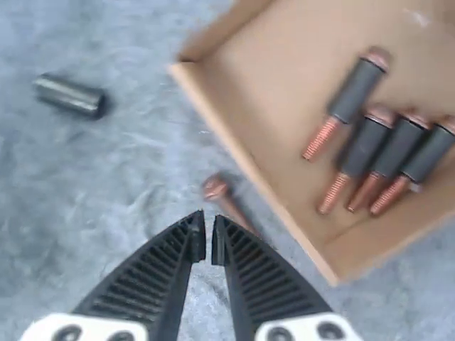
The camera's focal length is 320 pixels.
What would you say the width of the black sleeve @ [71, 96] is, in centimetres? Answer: 1.7 centimetres
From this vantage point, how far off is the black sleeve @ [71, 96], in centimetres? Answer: 20.0 centimetres
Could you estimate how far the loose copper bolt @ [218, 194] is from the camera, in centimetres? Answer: 21.3 centimetres
